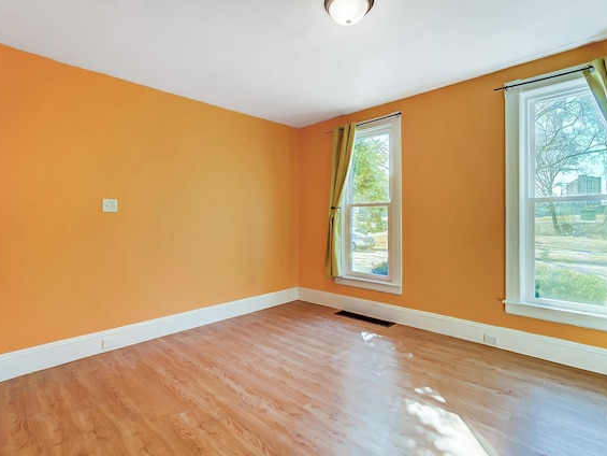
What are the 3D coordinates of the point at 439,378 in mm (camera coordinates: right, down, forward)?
(1026, 1127, 2301)

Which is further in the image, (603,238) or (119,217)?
(119,217)

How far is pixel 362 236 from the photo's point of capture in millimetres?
3961

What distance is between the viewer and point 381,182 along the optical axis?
3742 mm

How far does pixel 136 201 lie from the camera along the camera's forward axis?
302 cm

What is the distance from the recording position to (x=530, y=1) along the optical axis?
1900 millimetres

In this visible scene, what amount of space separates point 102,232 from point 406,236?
3088 mm

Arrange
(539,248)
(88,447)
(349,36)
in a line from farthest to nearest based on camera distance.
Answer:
(539,248) → (349,36) → (88,447)

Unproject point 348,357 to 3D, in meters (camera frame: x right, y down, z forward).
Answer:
(0.39, 1.13, 2.67)

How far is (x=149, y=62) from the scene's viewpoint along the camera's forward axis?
259 centimetres

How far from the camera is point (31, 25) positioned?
2.07m

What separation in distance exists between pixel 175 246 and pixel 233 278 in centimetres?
85

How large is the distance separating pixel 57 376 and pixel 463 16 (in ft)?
12.8

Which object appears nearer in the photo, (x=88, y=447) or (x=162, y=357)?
(x=88, y=447)

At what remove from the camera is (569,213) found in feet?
8.27

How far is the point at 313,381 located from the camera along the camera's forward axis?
2.29 meters

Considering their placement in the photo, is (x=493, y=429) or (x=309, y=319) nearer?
(x=493, y=429)

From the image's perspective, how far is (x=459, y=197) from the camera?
3.08 m

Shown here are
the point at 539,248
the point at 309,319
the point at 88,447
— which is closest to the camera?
the point at 88,447

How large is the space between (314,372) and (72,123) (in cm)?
291

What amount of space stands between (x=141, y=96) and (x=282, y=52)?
154 cm

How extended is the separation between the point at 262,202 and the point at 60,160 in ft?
7.23

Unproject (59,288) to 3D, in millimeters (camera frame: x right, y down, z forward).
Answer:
(-2055, 511, 2570)
